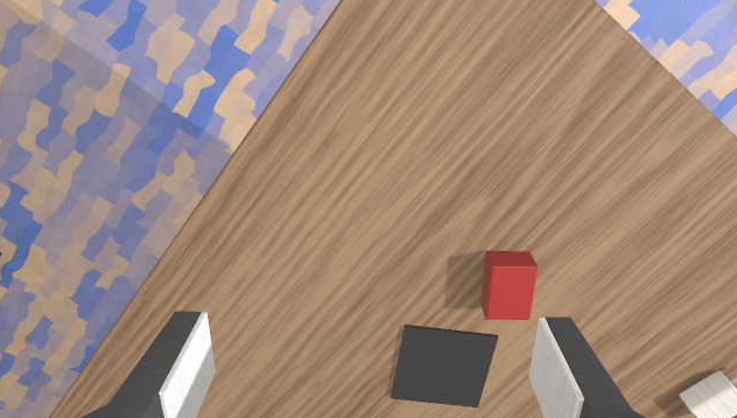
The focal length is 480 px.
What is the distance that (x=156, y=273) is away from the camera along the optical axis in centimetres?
43.8

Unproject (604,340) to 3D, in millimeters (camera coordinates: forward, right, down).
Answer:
(463, 226, 125)

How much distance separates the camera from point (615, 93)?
1.184 ft

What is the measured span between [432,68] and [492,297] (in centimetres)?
19.7

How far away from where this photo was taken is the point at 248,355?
47.7cm

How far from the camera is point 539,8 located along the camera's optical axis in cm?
33.6

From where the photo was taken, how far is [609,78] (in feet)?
1.168

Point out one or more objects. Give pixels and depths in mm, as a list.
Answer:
- charger [716, 398]: 462 mm
- tile [442, 366]: 474 mm
- block [507, 285]: 406 mm

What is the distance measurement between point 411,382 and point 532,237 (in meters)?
0.189

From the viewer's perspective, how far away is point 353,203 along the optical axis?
0.405m

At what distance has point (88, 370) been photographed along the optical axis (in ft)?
1.601

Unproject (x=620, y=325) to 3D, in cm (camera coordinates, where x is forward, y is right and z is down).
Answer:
(45.5, 23.8, 10.8)

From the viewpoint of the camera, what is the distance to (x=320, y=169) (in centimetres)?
39.2

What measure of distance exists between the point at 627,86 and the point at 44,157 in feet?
4.370
